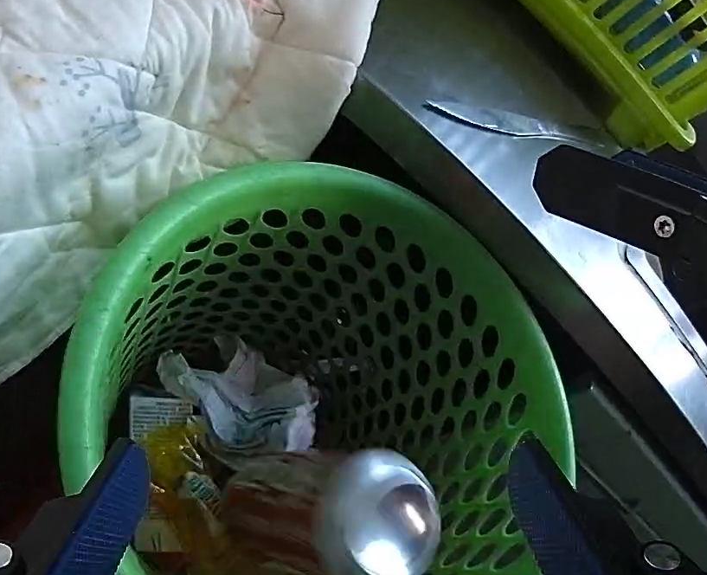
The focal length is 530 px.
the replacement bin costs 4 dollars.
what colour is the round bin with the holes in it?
the round bin is green.
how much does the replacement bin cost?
the replacement bin costs 4 dollars.
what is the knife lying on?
it's lying on a shiny metal surface.
Work out how far the surface at (174, 283) is from the camera's viewpoint. In cm, please. No need to be exact.
25 centimetres.
What distance is the yellow wrapper located at (178, 477) from the camera at (cm)? No need to be exact.
30 centimetres.
30 centimetres — is the green perforated basket located at (170, 230) closer than that to the camera? Yes or no?
Yes.
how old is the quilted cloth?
can't tell from the photo
